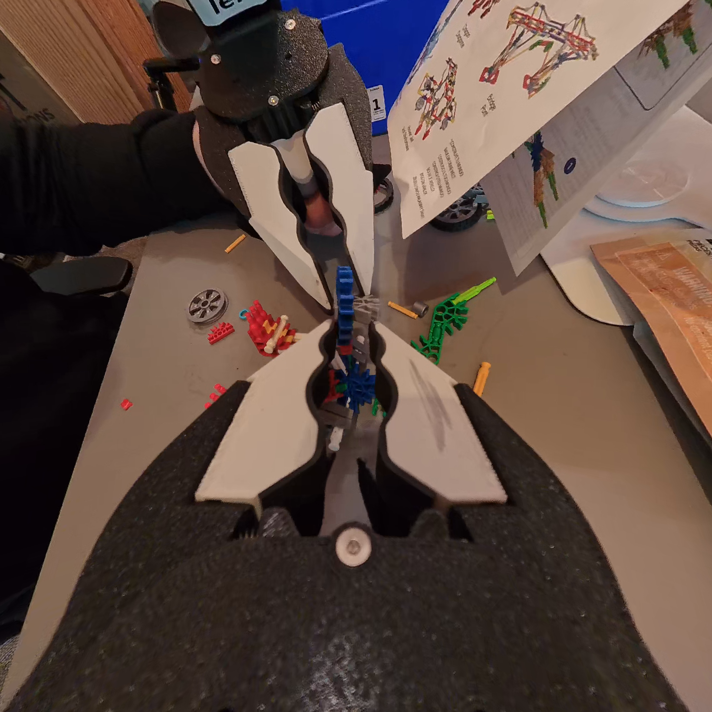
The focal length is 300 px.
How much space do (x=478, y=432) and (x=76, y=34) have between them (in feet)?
2.855

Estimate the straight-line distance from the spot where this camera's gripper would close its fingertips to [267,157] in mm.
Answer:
103

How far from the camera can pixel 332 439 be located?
18.5 centimetres

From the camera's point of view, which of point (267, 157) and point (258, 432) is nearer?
point (258, 432)

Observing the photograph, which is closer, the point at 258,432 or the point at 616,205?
the point at 258,432

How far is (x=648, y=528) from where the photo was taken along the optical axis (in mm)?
144

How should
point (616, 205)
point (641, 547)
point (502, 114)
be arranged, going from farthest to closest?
point (616, 205)
point (641, 547)
point (502, 114)

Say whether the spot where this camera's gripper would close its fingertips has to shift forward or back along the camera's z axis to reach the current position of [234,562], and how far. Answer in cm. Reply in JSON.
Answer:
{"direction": "back", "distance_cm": 10.3}

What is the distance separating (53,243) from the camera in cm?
30.9

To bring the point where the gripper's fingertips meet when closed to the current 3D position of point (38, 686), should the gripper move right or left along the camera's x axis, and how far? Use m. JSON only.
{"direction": "left", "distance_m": 0.043}

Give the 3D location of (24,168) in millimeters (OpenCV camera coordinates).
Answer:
(-297, -168, 268)

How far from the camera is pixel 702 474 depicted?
0.149 meters

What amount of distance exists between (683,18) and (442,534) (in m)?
0.185

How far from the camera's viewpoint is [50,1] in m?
0.473

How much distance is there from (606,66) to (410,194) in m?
0.078

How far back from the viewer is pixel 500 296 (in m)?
0.217

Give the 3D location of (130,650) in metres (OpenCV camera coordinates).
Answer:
(-0.030, 0.040, 0.040)

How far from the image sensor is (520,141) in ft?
0.360

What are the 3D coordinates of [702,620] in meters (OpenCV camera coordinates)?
(0.148, 0.113, 0.127)

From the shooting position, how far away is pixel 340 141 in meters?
0.155

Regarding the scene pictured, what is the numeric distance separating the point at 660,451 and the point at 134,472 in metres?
0.324

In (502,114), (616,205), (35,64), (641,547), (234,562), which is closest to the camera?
(234,562)

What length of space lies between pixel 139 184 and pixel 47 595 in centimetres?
32.6

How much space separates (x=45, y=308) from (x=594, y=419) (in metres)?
0.471

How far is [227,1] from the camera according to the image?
5.78 inches

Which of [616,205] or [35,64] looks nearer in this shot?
[616,205]

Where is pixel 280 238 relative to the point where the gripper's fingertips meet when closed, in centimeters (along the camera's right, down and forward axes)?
(-4.0, -4.6, 0.3)
